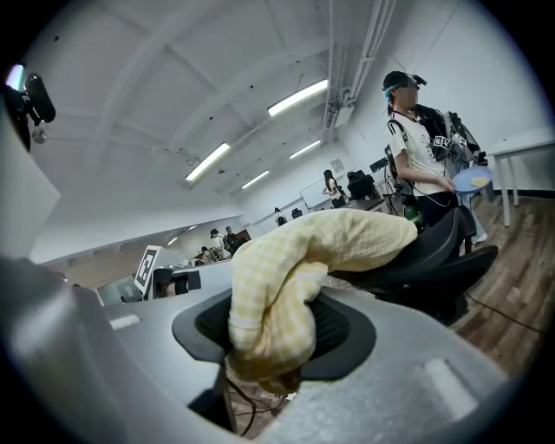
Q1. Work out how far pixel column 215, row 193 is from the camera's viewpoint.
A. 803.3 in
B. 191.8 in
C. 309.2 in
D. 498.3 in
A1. B.

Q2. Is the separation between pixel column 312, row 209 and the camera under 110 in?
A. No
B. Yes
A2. A.

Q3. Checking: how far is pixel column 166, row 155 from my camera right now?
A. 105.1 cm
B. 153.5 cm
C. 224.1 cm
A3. C.

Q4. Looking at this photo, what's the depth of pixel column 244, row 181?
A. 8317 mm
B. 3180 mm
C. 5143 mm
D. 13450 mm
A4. C.

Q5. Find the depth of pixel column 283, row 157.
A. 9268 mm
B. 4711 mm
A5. B.

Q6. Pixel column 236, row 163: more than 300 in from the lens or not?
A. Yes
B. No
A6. B.

